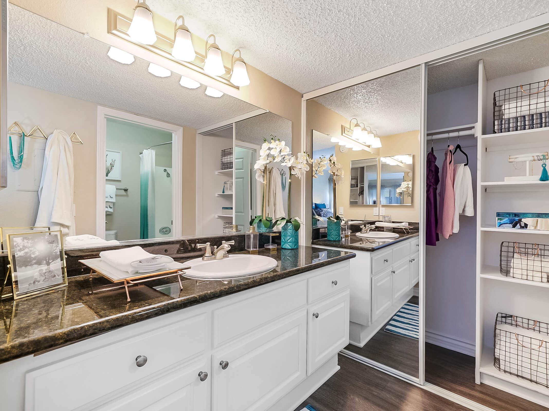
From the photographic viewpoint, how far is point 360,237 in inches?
99.1

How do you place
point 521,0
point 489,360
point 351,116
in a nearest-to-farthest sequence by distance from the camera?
1. point 521,0
2. point 489,360
3. point 351,116

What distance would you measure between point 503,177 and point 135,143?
8.32 feet

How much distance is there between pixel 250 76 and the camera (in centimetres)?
210

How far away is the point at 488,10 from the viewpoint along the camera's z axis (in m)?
1.47

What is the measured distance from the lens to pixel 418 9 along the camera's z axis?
1480 mm

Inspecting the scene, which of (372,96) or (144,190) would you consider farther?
(372,96)

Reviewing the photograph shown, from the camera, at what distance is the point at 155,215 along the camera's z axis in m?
1.62

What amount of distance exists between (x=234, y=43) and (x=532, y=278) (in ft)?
8.09

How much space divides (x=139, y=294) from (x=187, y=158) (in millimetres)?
937

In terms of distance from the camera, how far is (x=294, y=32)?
170cm

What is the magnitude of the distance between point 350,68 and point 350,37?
0.41 metres

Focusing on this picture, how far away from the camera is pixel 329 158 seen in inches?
101

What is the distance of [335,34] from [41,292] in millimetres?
1978

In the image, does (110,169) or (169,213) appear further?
(169,213)

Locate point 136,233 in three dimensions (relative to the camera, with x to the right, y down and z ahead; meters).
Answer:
(-0.75, 0.15, 1.54)

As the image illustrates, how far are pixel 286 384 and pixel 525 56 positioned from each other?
253 cm

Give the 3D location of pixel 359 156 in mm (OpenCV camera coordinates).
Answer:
(763, -436, 2433)

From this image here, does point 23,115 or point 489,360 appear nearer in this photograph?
point 23,115

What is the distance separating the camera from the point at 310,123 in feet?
8.59

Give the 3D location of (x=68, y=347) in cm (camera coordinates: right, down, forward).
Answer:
(-57, 39, 78)

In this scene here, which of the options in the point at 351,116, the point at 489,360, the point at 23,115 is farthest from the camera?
the point at 351,116

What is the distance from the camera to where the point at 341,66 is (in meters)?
2.11
